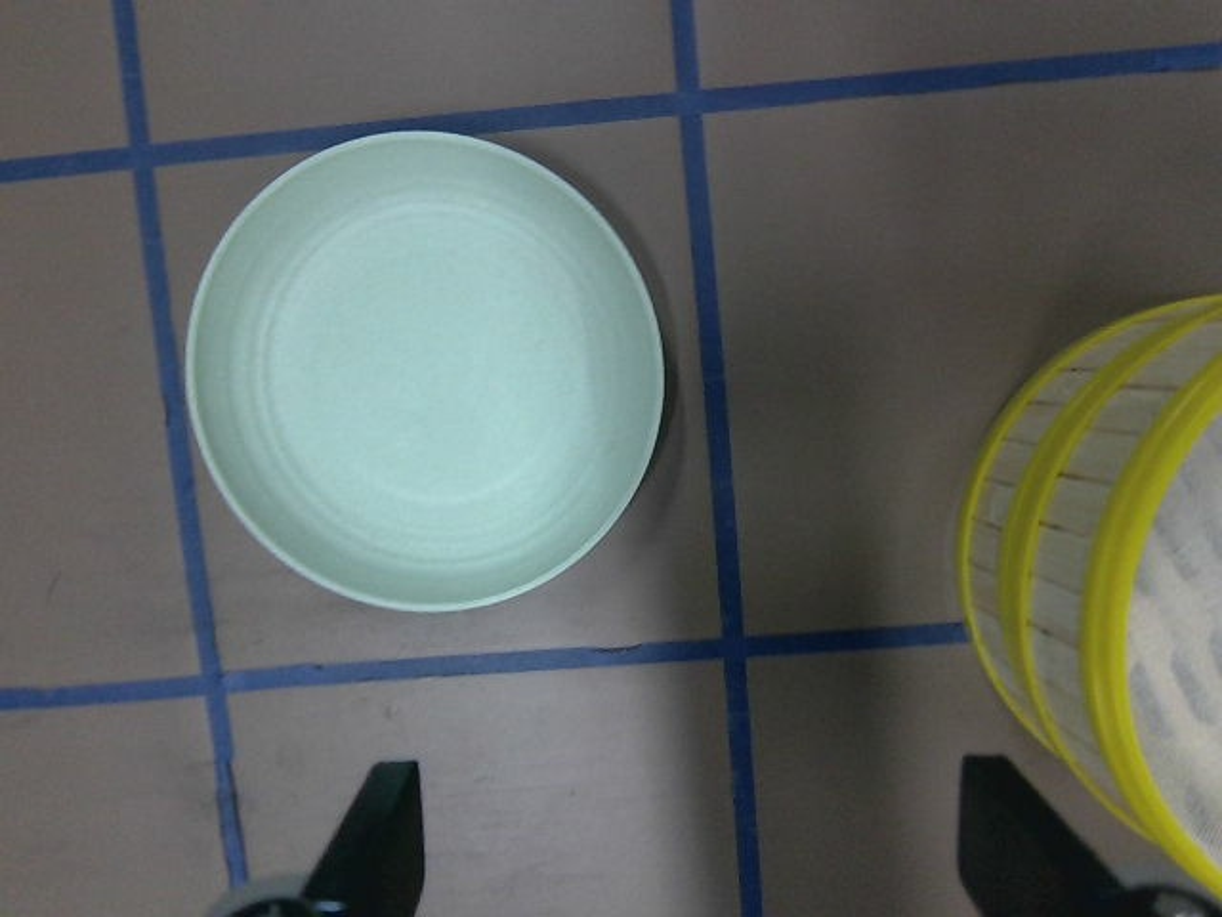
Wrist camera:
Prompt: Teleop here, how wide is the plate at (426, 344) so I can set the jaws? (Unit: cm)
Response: 20.1 centimeters.

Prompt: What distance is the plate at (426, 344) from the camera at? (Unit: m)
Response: 0.390 meters.

